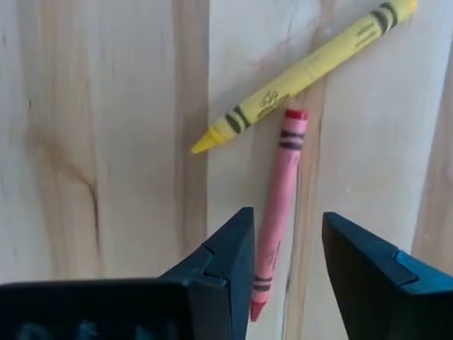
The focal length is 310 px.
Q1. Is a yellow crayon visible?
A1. Yes.

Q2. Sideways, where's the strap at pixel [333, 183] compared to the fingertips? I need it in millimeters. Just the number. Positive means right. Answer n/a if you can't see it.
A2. n/a

